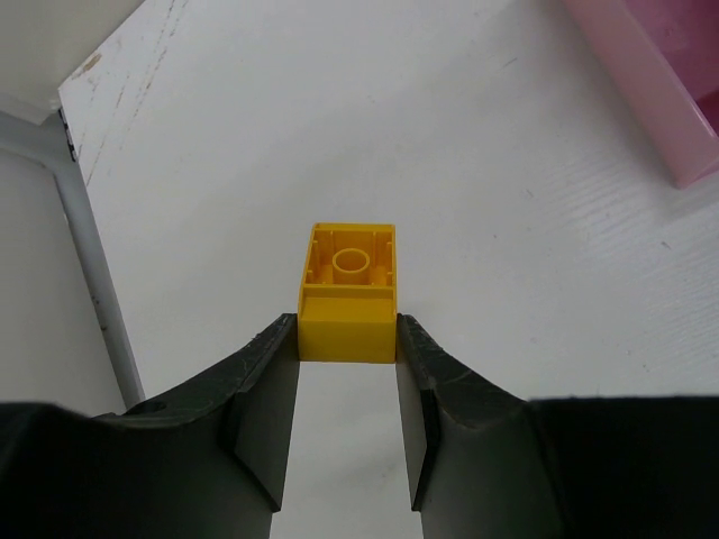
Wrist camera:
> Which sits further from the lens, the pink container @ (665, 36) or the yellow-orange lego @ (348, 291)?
The pink container.
